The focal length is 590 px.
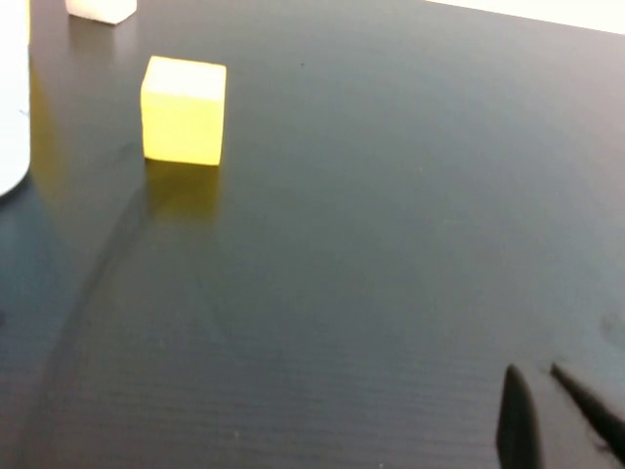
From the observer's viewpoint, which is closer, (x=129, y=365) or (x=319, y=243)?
(x=129, y=365)

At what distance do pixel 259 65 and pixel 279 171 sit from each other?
10.0 centimetres

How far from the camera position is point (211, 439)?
16.4 cm

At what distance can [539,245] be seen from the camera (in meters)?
0.248

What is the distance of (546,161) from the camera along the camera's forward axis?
299mm

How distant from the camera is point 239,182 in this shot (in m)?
0.251

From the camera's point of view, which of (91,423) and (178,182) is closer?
(91,423)

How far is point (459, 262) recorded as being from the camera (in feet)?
0.764

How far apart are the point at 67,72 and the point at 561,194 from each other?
247 mm

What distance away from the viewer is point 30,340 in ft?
0.588

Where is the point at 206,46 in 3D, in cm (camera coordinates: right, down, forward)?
(-5.7, -11.3, 34.2)

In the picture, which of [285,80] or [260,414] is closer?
[260,414]

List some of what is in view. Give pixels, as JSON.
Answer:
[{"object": "pale cup wall", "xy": [12, 98]}]

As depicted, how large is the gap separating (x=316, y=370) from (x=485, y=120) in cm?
19.8

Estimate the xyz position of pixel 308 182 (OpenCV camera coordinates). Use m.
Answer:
(0.001, -0.026, 0.258)

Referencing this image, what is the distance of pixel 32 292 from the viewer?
19.3 centimetres

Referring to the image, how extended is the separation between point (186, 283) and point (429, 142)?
0.154 metres

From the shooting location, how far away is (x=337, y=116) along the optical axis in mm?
303
